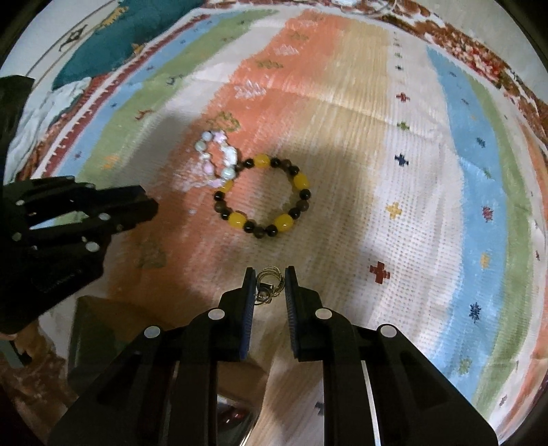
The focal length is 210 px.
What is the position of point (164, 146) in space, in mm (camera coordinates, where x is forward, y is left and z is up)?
(207, 124, 89)

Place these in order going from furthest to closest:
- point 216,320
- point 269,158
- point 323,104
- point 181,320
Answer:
point 323,104 → point 269,158 → point 181,320 → point 216,320

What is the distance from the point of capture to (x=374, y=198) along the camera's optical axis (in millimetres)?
170

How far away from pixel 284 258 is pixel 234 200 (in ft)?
0.21

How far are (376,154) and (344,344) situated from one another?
183 mm

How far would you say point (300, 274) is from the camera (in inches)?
6.20

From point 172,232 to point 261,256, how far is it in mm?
84

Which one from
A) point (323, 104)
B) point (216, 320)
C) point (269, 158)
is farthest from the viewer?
point (323, 104)

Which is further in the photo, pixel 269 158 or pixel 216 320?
pixel 269 158

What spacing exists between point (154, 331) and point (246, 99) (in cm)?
24.5

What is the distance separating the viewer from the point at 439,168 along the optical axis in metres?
0.17

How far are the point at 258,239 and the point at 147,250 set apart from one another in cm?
10.6

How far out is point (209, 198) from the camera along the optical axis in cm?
18.2

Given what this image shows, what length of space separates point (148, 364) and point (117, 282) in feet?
0.53

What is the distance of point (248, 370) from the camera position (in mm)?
133

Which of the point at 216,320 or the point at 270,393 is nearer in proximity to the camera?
the point at 216,320

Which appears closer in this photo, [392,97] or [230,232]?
[230,232]

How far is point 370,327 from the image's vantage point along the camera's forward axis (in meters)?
0.14

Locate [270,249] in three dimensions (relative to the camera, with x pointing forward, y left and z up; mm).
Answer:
(165, 2, -19)

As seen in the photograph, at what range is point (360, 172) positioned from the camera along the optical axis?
17.9cm

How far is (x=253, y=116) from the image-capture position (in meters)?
0.21

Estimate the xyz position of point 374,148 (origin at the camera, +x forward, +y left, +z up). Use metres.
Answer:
(0.186, -0.103, 0.077)

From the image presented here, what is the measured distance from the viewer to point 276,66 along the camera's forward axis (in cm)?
23.9
